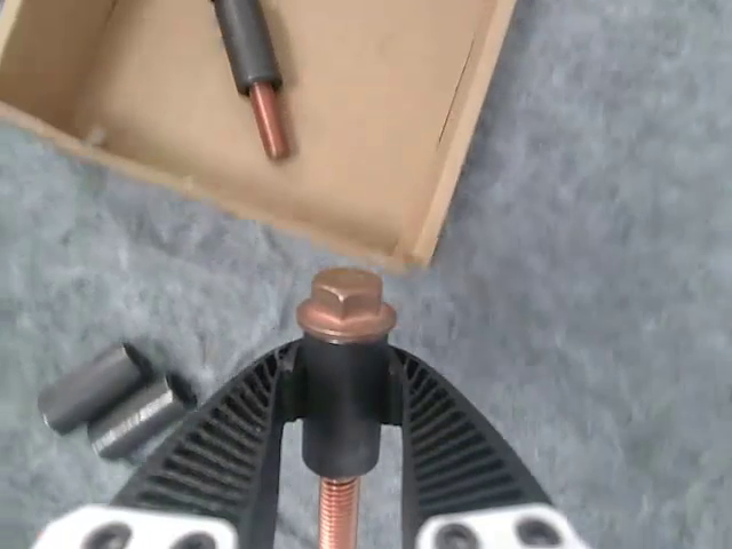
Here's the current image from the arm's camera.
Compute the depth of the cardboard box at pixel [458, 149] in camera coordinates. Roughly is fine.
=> Around 20 cm.
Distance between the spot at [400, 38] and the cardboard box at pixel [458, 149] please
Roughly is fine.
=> Around 8 cm.
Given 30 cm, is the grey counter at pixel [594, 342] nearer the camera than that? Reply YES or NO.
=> YES.
